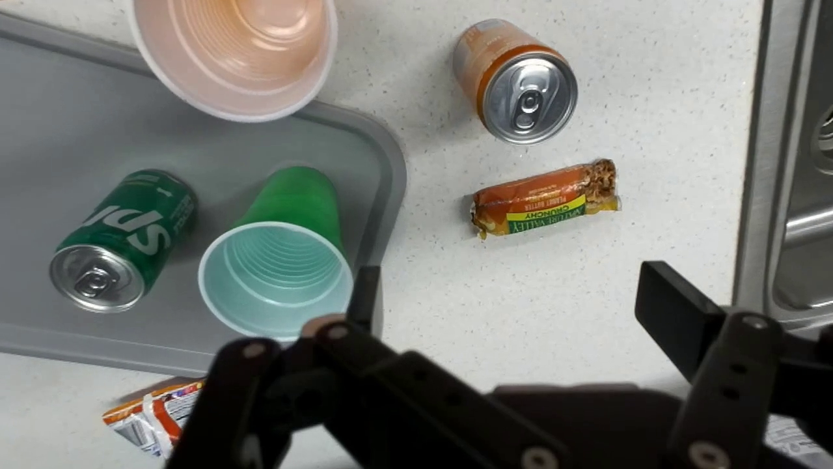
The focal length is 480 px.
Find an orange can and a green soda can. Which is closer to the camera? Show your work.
Orange can: at (516, 79), depth ~ 25.8 cm
Green soda can: at (111, 256), depth ~ 28.9 cm
Depths: 25.8 < 28.9
Closer to the camera: orange can
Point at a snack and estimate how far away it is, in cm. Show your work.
Position in the image: (518, 206)
Opposite edges: (472, 215), (615, 183)
Size in the image = sqrt((615 - 472)**2 + (215 - 183)**2) = 147 px
Physical size ~ 12.2 cm
Distance from the camera = focal length * physical size / size in the image = 480 * 12.2 / 147 = 39.8 cm
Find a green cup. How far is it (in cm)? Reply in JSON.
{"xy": [276, 275], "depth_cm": 35.2}
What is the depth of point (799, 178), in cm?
58.7
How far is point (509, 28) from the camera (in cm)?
30.3
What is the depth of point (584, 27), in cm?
34.7
